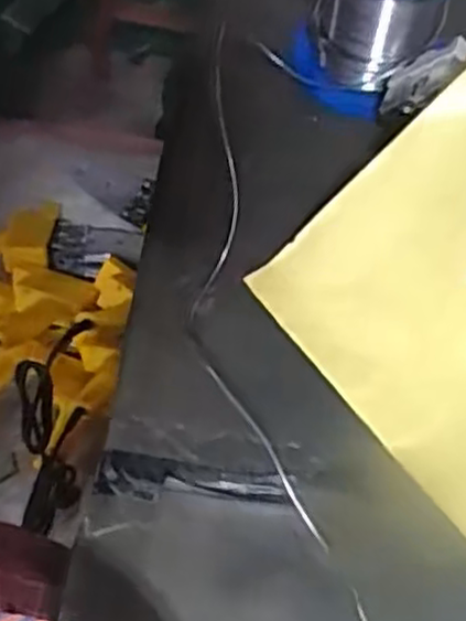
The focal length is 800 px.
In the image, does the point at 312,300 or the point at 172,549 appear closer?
the point at 172,549

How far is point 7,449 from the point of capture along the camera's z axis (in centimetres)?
108.9

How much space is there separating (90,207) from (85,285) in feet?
0.711

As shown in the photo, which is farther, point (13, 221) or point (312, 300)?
point (13, 221)

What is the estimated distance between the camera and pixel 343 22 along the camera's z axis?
33.1 centimetres

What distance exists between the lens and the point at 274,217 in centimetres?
32.6

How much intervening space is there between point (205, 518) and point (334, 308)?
9.3 centimetres

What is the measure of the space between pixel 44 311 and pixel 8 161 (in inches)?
17.75

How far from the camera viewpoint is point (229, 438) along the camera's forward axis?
0.908 ft

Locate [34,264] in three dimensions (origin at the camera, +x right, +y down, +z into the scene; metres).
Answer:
(-0.273, -0.061, 1.116)

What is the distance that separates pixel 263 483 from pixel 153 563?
4.6 cm

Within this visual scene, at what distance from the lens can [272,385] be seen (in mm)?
286

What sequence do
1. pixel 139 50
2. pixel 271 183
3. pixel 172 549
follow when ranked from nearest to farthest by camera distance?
pixel 172 549 → pixel 271 183 → pixel 139 50

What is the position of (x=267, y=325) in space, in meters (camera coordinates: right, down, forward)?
(0.013, 0.006, 0.301)

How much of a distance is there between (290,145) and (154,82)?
1.140 metres

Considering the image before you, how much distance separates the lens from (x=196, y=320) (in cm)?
30.1

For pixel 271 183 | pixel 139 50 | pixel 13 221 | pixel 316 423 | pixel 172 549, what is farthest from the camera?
pixel 139 50

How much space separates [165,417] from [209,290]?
2.11 inches

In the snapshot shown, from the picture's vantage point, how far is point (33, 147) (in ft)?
4.497

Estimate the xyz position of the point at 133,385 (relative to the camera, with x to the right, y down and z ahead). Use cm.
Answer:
(-3.7, 2.8, 29.8)

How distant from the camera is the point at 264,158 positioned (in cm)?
34.4

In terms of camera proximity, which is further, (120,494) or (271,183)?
(271,183)

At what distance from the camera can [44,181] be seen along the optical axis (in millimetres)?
1337
